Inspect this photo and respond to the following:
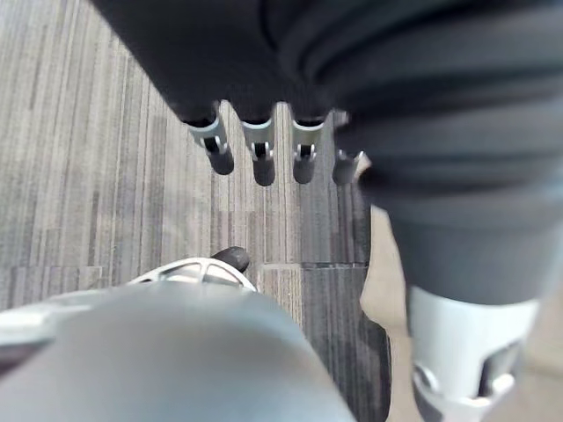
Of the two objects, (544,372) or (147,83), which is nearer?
(544,372)

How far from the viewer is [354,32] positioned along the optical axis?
0.150ft

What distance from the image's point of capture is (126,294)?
0.138m

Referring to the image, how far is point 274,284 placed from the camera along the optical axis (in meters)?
0.581

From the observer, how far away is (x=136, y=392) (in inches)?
3.07

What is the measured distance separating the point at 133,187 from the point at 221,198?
17.1 cm

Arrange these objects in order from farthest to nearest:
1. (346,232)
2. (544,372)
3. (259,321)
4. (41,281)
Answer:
1. (346,232)
2. (41,281)
3. (544,372)
4. (259,321)

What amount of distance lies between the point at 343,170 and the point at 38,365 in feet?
0.494

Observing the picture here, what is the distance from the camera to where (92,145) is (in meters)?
0.525

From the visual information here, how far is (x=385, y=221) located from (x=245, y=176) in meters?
0.323

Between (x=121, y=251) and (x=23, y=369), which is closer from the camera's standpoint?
(x=23, y=369)

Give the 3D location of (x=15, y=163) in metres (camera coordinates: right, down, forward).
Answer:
(-0.502, -0.102, 0.485)

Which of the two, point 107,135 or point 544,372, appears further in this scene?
point 107,135

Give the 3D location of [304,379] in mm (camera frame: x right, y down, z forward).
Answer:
(6, 61, 102)

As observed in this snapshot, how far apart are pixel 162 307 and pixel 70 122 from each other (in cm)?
58.4

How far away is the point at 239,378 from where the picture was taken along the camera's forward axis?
0.090m

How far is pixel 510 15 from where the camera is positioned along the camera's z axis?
0.036 m

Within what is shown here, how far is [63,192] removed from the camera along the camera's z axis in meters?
0.500

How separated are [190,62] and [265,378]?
0.331 feet

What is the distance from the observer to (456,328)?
59 mm

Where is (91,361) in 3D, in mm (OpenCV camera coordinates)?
(-65, 47, 88)

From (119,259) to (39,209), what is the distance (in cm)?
16.5

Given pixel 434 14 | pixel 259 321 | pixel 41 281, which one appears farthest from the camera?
pixel 41 281
